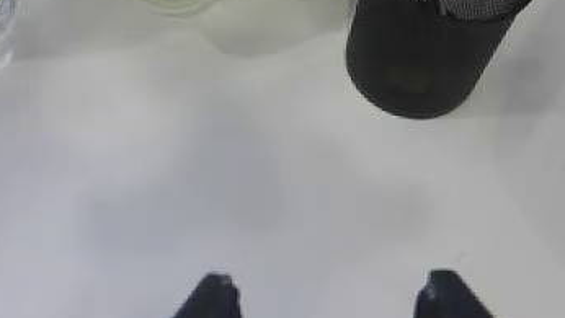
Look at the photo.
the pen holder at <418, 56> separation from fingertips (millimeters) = 283
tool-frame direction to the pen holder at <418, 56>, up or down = down
